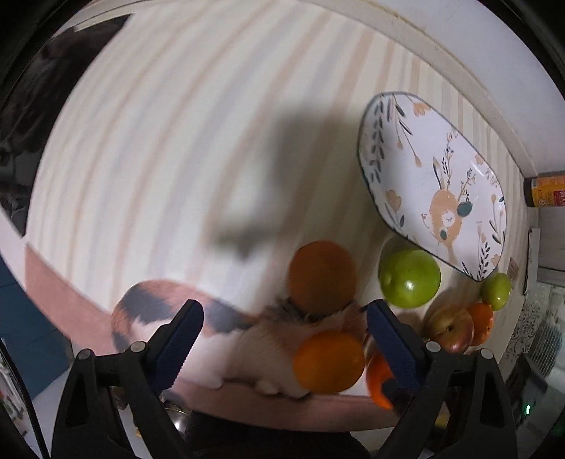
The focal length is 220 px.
viewer distance to the cat-shaped mat @ [212, 328] (m) = 0.16
the smaller orange @ [328, 360] camera depth (m) = 0.15
camera range to pixel [334, 288] (m) = 0.15
depth reading for pixel [448, 167] (m) = 0.17
the smaller orange @ [328, 360] to the cat-shaped mat @ [212, 328] straight line (m) = 0.10
pixel [174, 161] distance from lens (m) = 0.15
pixel [405, 332] vs pixel [348, 122] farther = pixel [348, 122]
pixel [159, 301] distance from viewpoint (m) = 0.15
